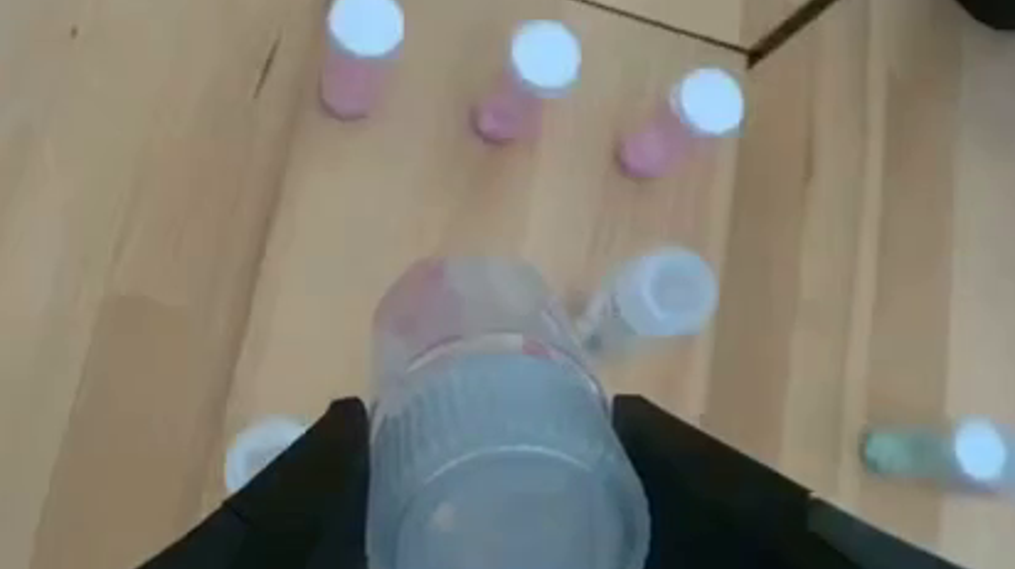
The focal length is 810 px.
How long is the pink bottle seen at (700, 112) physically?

Maybe 6.0 cm.

